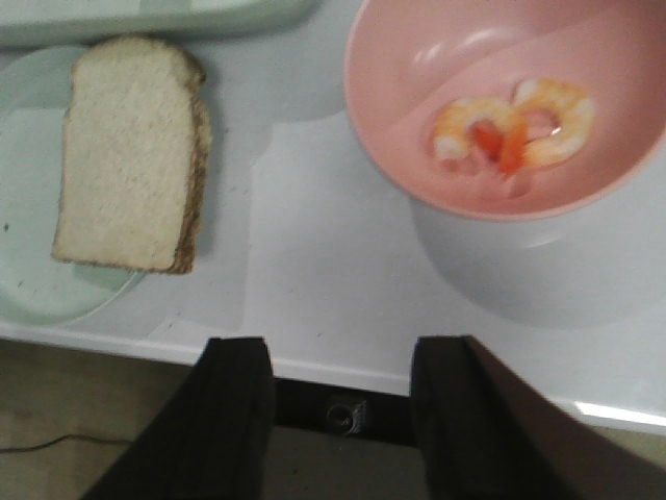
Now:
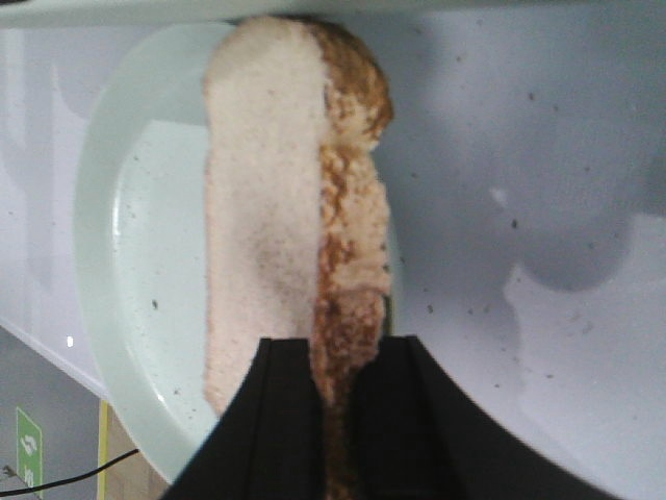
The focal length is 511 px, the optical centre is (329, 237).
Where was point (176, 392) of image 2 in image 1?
[20, 284]
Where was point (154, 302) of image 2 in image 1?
[6, 226]
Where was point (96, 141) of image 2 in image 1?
out of view
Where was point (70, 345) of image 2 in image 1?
out of view
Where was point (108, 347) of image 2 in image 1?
out of view
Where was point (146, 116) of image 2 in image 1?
[13, 105]
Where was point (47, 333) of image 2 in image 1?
out of view
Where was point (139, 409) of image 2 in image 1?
out of view
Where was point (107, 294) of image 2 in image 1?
out of view
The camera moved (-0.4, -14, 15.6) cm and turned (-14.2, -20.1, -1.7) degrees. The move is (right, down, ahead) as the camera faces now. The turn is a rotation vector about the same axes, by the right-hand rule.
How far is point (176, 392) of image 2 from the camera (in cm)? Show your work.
In image 1: (20, 284)
Lens distortion: small
With the camera's turn undone = (20, 284) rotated by (14.2, 20.1, 1.7) degrees = (229, 152)
Parallax in y = 152 - 392 = -240 px
Pixels from centre = 152 - 237 = -85 px
Depth = (focal length * move down - pixels from centre * move ahead) / parallax = (511 * (-14) - (-85) * 15.6) / (-240) = (-7154 - (-1326)) / (-240) = -5828 / (-240) = 24.3 cm
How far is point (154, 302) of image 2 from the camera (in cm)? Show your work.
In image 1: (6, 226)
Lens distortion: small
With the camera's turn undone = (6, 226) rotated by (14.2, 20.1, 1.7) degrees = (215, 99)
Parallax in y = 99 - 302 = -203 px
Pixels from centre = 99 - 237 = -138 px
Depth = (focal length * move down - pixels from centre * move ahead) / parallax = (511 * (-14) - (-138) * 15.6) / (-203) = (-7154 - (-2152.8)) / (-203) = -5001.2 / (-203) = 24.6 cm
